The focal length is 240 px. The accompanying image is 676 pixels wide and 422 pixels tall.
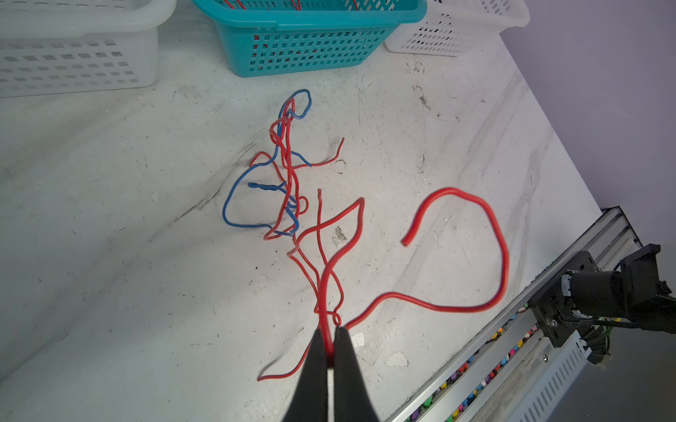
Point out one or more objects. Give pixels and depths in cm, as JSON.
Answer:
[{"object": "metal rail", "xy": [512, 365], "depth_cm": 32.6}]

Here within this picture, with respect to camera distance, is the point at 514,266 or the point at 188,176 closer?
the point at 188,176

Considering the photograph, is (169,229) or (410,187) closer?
(169,229)

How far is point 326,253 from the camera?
0.276m

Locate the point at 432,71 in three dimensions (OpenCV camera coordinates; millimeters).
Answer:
(186, -237, 441)

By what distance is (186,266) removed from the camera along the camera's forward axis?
0.740ft

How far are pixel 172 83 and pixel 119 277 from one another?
0.647ft

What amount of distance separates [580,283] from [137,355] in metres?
0.574

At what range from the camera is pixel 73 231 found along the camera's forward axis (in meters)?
0.204

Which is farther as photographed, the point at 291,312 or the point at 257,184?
the point at 257,184

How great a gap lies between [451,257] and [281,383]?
0.851 ft

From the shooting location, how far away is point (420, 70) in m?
0.428

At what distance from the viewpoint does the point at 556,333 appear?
35.8cm

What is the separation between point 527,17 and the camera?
15.52 inches

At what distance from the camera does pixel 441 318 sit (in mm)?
304

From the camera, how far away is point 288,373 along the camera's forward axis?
23.0 centimetres

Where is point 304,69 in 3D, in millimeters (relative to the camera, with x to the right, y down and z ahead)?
(-38, -177, 325)

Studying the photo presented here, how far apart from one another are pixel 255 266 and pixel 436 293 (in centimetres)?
23.1
